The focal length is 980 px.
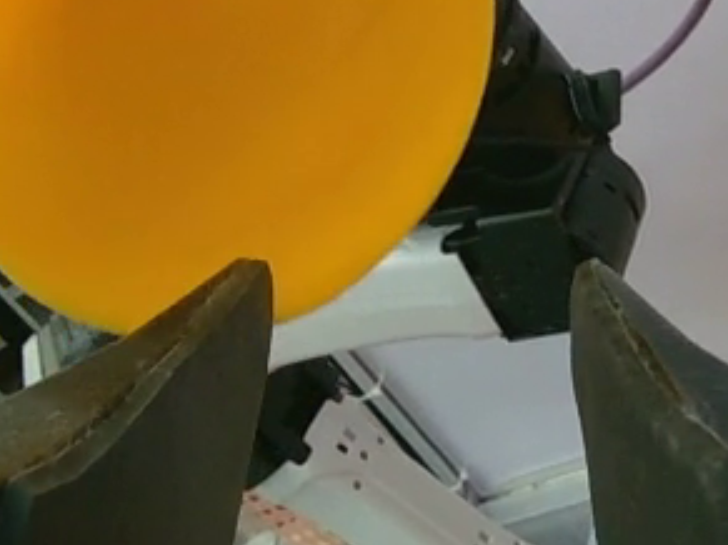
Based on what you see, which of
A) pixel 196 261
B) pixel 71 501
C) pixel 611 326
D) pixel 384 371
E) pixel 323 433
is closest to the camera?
pixel 71 501

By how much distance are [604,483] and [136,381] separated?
5.8 cm

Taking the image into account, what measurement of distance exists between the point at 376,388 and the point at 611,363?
875 mm

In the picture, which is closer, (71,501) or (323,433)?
(71,501)

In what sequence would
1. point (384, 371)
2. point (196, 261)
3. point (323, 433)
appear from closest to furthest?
point (196, 261), point (323, 433), point (384, 371)

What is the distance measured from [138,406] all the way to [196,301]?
0.035 m

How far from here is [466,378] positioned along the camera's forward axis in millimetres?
964

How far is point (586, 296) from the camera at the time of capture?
133 millimetres

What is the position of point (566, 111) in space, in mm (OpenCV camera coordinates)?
(82, -65, 385)

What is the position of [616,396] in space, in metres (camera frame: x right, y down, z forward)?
(0.029, 0.014, 0.111)

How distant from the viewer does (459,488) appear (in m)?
1.026

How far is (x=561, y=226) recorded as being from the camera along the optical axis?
383 mm

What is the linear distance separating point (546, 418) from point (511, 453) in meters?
0.067

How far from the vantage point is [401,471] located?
60.1 cm

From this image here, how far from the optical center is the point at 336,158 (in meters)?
0.187

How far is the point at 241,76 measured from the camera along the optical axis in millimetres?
180

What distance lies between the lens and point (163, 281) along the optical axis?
0.181 metres

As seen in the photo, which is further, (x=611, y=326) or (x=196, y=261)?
(x=196, y=261)

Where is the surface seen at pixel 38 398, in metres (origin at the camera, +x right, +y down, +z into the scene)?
(-0.031, 0.012, 0.098)

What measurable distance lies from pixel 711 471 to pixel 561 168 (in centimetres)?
33.2

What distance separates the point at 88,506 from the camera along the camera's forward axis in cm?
8.3
